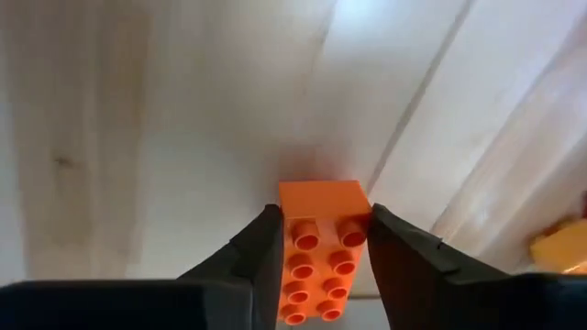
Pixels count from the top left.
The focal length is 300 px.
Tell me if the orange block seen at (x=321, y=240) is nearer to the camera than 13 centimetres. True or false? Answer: True.
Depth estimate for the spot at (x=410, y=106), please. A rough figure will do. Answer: 12 centimetres.
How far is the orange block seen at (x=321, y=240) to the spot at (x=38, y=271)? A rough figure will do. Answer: Looks like 13 centimetres.
